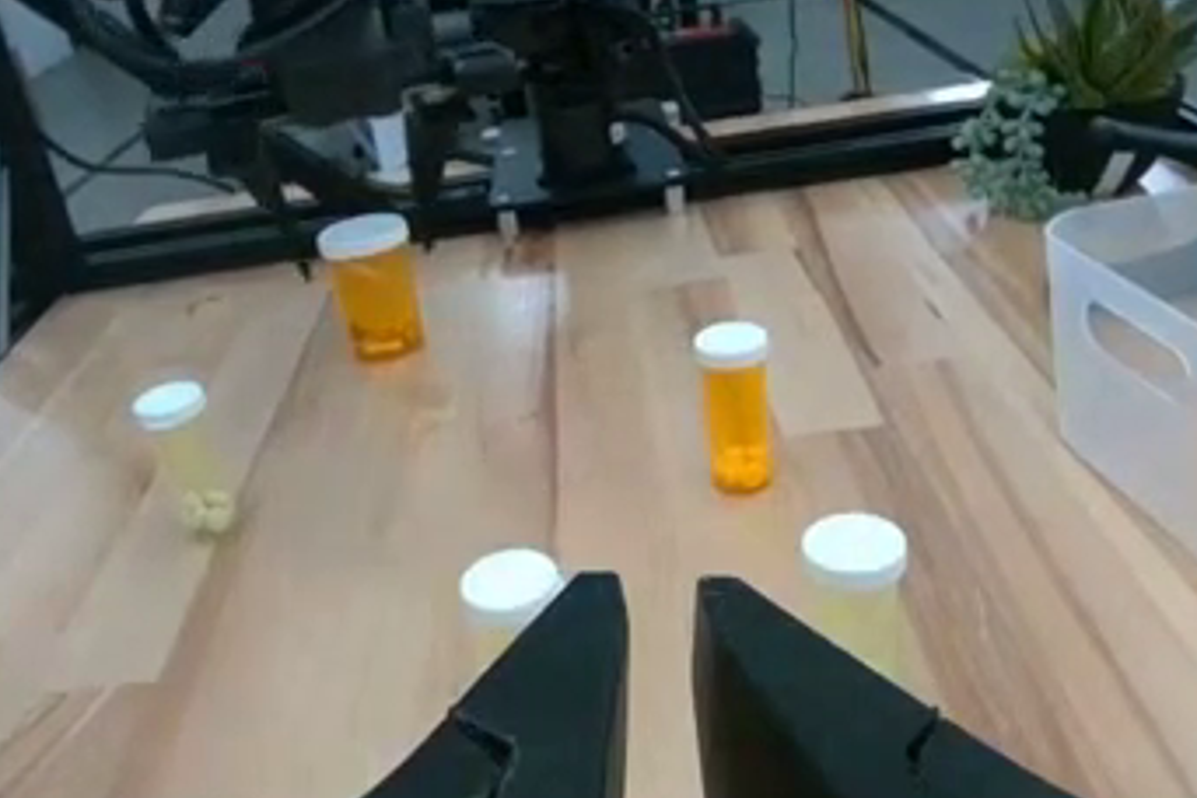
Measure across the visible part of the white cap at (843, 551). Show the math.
Physical size ≈ 2.5 cm
Edge pixels: (803, 551), (904, 551)
Size in the image = 904 − 803 = 101 px
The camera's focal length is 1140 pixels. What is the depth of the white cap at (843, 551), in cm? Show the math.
Depth = focal length × physical size ÷ size in the image = 1140 × 2.5 ÷ 101 = 28.2 cm
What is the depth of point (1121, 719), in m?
0.308
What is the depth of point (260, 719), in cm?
35.8
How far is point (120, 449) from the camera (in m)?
0.539
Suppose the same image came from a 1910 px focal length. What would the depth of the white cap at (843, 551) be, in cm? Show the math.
Depth = focal length × physical size ÷ size in the image = 1910 × 2.5 ÷ 101 = 47.3 cm
